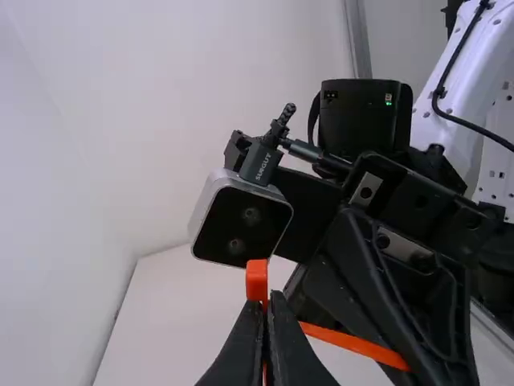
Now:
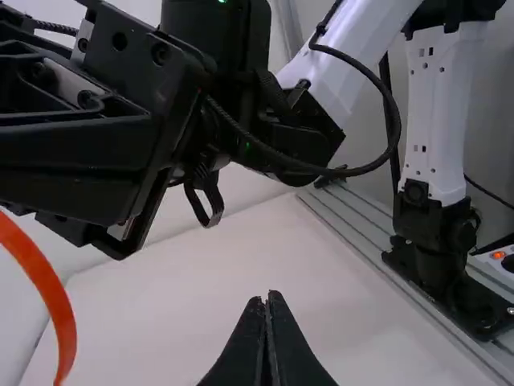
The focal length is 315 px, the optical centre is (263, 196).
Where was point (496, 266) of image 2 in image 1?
out of view
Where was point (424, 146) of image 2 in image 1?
[501, 173]
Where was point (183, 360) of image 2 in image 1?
hidden
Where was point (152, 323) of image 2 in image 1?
[216, 310]
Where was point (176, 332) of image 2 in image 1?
hidden
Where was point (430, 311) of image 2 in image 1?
[489, 327]
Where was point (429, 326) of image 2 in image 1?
[486, 340]
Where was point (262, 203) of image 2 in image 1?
hidden
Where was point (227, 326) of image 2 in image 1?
hidden
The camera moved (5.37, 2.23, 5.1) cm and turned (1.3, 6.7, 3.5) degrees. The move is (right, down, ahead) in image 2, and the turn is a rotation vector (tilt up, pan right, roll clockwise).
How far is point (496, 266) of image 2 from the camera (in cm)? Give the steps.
Match in image 1: out of view, so can't triangulate
Estimated depth ≈ 52.6 cm
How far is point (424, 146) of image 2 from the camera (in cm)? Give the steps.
Match in image 1: (501, 173)
Lens distortion: small
With the camera's turn undone = (501, 173) rotated by (-1.3, -6.7, -3.5) degrees = (446, 169)
Disparity in y = 169 − 146 = 23 px
Pixels from centre = 169 − 196 = -27 px
Depth = (focal length × move down − pixels from centre × move ahead) ÷ disparity = (315 × 2.23 − (-27) × 5.1) ÷ 23 = (702.45 − (-137.7)) ÷ 23 = 840.15 ÷ 23 = 36.5 cm
